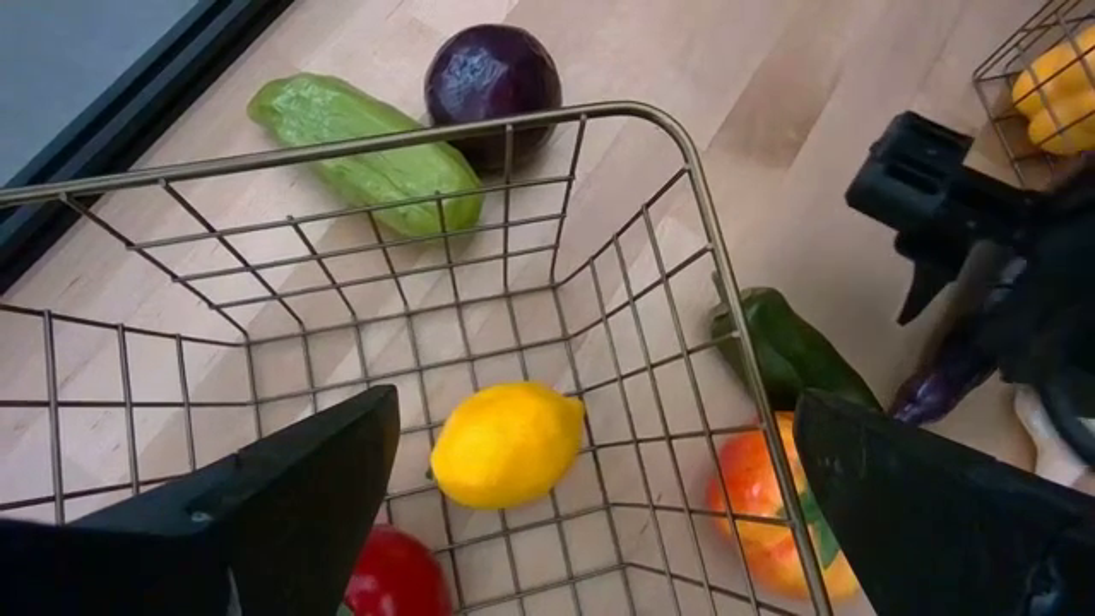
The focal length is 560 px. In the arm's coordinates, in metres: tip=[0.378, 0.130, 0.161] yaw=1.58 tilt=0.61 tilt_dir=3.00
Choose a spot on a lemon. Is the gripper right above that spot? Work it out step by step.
Lemon: pixel (505, 447)
Spot straight below the gripper: (545, 436)
Gap right in the picture ≈ -0.017 m
Gap up in the picture ≈ -0.005 m
Picture right, in the arm's axes = (cos(yaw), sin(yaw)) = (cos(1.58), sin(1.58)) = (-0.009, 1.000)
Picture up, in the arm's axes = (-sin(yaw), cos(yaw)) = (-1.000, -0.009)
Move = gap right × picture right + gap up × picture up = -0.017 × (-0.009, 1.000) + (-0.005) × (-1.000, -0.009) = (0.005, -0.017) m
Goal = tip + move = (0.378, 0.130) + (0.005, -0.017) = (0.383, 0.113) m
Length of the move = √(0.005² + (-0.017)²) = 0.018 m
Lined up (within 0.02 m)? 0.018 < 0.02, so yes
